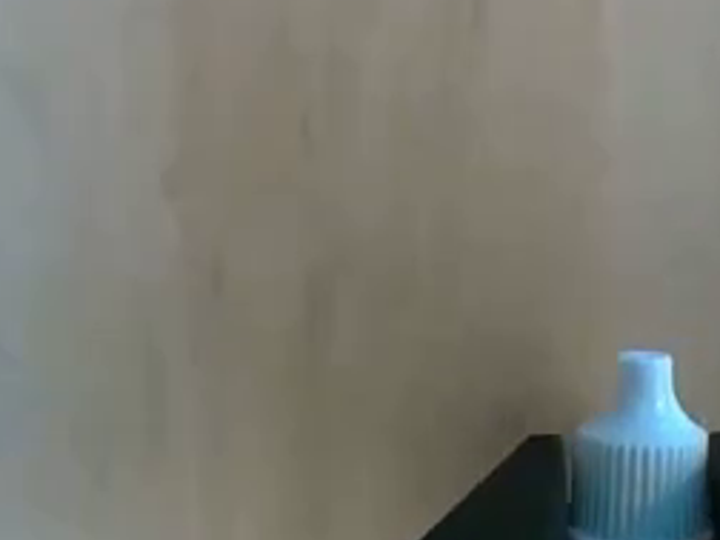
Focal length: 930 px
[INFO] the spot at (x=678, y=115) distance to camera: 103 mm
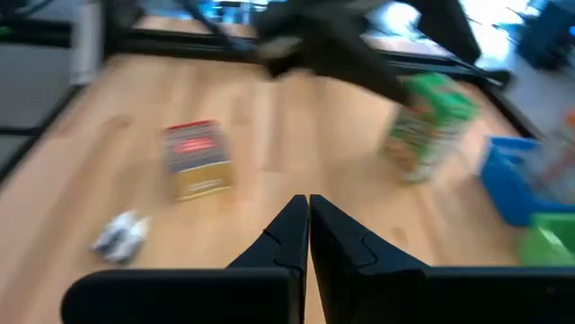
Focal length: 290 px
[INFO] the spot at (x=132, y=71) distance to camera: 507 mm
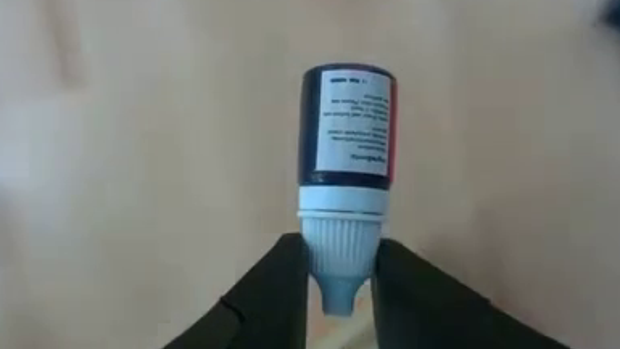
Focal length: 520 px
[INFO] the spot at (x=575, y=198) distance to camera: 160 mm
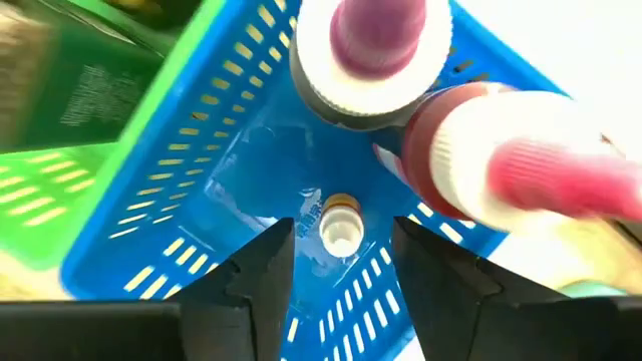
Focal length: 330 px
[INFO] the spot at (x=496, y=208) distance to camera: 61 mm
